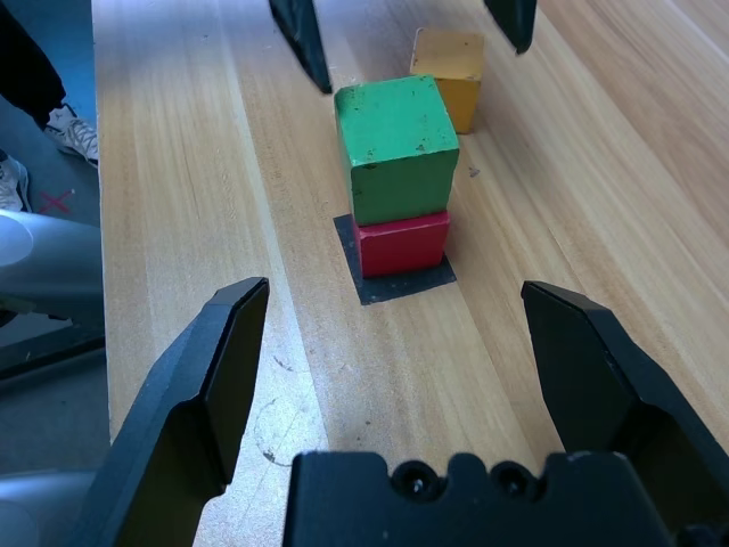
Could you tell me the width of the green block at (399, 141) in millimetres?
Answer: 43
